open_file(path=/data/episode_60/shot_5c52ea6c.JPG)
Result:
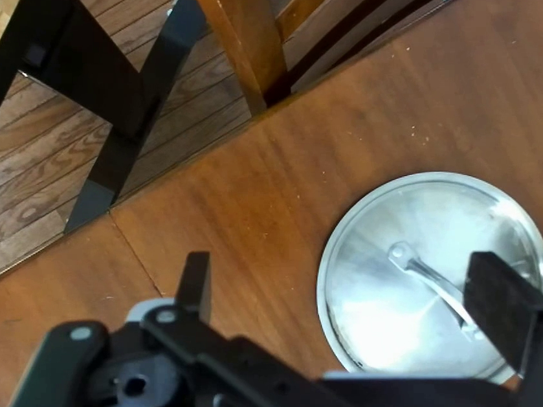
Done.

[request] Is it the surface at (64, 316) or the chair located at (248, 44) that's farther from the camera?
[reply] surface at (64, 316)
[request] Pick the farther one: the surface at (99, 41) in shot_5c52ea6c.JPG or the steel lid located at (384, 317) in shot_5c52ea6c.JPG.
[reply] surface at (99, 41) in shot_5c52ea6c.JPG
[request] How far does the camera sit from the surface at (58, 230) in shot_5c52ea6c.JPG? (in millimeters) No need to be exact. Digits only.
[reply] 1178
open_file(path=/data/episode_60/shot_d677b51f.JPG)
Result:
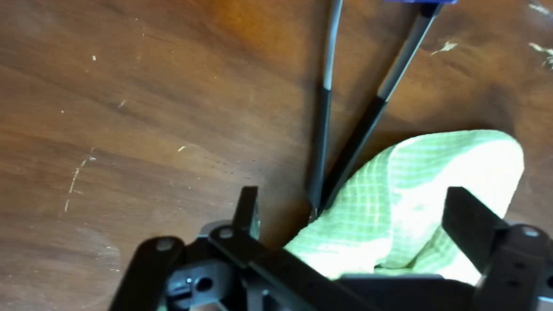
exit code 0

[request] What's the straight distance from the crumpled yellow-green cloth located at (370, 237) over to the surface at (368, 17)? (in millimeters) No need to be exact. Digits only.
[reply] 199
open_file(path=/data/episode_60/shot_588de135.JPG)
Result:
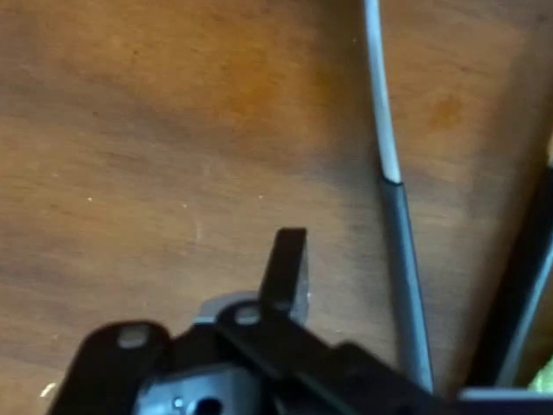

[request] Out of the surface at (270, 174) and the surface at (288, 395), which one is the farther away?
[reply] surface at (270, 174)
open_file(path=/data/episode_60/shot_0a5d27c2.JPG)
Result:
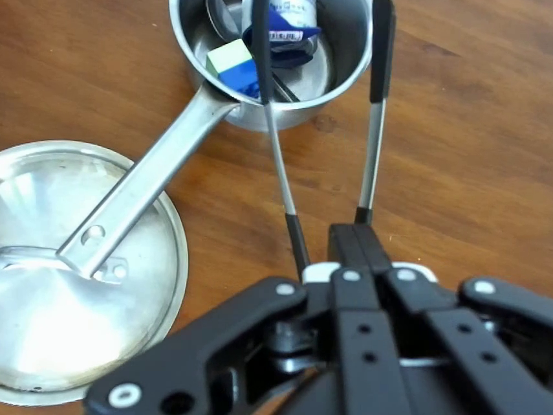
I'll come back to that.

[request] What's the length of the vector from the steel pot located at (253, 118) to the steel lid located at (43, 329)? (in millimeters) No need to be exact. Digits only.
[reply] 220
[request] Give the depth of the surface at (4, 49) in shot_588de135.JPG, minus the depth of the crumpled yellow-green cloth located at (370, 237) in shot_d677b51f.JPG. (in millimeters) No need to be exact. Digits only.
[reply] -137
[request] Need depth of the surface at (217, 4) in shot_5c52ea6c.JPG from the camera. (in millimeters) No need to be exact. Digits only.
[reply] 269
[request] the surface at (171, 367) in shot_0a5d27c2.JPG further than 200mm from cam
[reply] Nope
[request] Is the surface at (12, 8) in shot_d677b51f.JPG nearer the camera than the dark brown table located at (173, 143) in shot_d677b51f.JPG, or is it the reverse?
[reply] surface at (12, 8) in shot_d677b51f.JPG
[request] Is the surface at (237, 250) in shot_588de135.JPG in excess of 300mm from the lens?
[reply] Nope
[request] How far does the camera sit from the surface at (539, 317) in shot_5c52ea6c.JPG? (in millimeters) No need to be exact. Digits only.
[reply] 126
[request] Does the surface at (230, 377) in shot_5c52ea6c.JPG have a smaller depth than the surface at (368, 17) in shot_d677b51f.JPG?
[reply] Yep
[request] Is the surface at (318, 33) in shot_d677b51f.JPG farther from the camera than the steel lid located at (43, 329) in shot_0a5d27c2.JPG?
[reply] Nope
